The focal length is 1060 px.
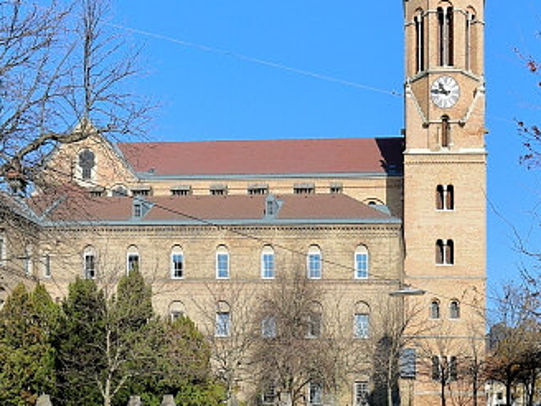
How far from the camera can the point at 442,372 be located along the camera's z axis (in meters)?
66.3

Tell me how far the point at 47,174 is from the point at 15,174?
1.16 m

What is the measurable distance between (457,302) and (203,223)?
57.6ft

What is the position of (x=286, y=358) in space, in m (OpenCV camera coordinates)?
(0.75, 7.43, 51.45)

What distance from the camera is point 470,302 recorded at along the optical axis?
2746 inches

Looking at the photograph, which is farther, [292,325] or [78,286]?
[292,325]

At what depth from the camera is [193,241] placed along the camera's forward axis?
70373mm

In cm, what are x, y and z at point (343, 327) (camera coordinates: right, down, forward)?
(449, 760, 6585)

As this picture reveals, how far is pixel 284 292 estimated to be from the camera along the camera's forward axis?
58.0 meters

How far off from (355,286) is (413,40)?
18.5m

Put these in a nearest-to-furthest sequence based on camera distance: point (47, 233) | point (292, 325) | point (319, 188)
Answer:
point (47, 233), point (292, 325), point (319, 188)

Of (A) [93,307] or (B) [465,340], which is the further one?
(B) [465,340]

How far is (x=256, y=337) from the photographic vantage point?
5415 cm

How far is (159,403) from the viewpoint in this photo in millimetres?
43073

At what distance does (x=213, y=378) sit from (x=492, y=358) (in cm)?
2714

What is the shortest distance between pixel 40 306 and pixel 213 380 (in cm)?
790

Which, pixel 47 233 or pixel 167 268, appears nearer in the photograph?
pixel 47 233

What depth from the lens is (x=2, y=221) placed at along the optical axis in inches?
915

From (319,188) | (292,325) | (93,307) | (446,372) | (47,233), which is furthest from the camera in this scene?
(319,188)

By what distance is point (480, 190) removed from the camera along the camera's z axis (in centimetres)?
7162

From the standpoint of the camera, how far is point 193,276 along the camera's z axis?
230ft

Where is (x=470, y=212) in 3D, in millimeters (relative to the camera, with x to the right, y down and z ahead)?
(13362, 587, 71265)

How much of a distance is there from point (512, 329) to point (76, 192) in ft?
158
